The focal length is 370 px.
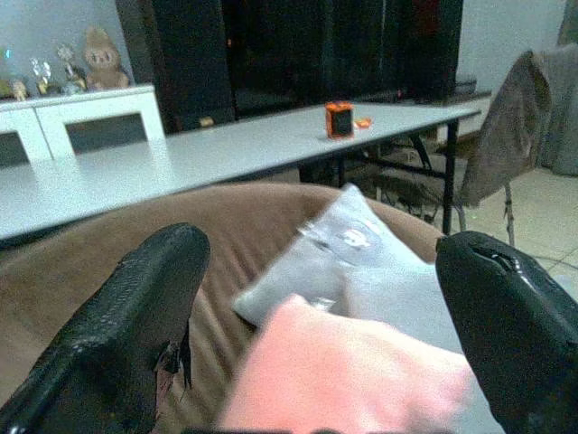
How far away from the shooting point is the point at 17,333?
429 millimetres

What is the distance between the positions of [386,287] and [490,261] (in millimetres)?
369

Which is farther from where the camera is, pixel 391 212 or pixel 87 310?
pixel 391 212

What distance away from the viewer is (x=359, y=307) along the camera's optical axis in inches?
17.10

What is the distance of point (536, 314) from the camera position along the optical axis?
6.7 cm

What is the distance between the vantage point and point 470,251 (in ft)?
0.28

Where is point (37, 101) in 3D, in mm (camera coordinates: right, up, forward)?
(-748, 326, 1068)

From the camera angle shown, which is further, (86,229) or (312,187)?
(312,187)

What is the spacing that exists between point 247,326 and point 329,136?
0.59 m

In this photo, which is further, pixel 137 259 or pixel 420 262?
pixel 420 262

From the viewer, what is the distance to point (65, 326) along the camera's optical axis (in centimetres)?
6.2

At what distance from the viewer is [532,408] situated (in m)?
0.07

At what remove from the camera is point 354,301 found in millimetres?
444

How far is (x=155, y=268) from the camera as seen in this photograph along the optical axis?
0.237 ft

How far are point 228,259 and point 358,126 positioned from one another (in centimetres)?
68.1

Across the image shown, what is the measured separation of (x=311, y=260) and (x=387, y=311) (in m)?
0.16

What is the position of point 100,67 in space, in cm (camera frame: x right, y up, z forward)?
(-72.0, 54.2, 136.3)
